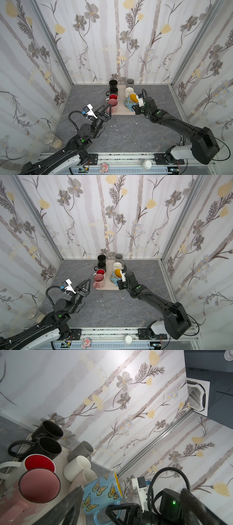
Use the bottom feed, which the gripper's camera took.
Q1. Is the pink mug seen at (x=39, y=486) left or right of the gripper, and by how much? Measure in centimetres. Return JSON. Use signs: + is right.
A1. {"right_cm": -23.9}

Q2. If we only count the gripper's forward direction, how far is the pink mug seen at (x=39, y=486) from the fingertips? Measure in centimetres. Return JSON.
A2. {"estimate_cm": 11.5}

